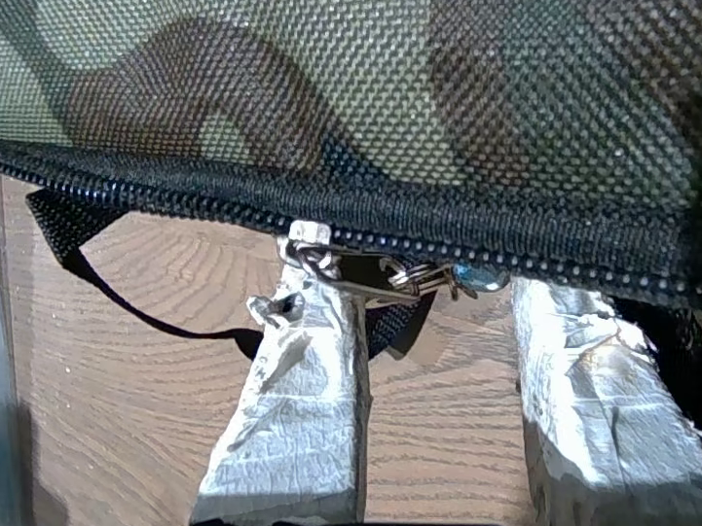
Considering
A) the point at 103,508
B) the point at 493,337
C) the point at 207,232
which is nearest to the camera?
the point at 493,337

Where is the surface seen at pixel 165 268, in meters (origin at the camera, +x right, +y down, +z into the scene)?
(-0.108, 0.004, 0.374)

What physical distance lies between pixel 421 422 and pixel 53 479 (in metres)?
0.33

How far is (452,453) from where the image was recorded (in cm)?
26.4

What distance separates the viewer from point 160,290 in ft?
1.24

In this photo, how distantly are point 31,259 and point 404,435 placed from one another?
1.067ft

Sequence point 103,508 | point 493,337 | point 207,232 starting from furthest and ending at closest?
point 103,508, point 207,232, point 493,337

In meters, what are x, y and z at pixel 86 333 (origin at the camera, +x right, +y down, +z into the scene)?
(-0.176, 0.047, 0.428)

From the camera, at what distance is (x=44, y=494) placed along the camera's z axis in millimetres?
485

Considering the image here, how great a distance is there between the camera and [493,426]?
0.823ft

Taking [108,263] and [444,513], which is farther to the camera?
[108,263]

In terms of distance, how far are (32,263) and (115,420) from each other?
0.448 ft

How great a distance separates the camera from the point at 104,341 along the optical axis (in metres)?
0.42

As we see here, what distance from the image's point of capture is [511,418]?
0.25 metres

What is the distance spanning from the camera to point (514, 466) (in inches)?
9.74

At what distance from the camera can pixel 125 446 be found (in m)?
0.41

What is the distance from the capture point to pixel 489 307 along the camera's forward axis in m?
0.25

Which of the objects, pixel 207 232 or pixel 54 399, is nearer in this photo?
pixel 207 232

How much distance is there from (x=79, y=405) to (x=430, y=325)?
0.955 ft

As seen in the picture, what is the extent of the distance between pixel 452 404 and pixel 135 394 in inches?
8.87

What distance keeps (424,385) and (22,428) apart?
14.52 inches

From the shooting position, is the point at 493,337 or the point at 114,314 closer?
the point at 493,337

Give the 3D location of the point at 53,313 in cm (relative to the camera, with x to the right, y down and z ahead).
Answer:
(-20.9, 3.6, 45.2)
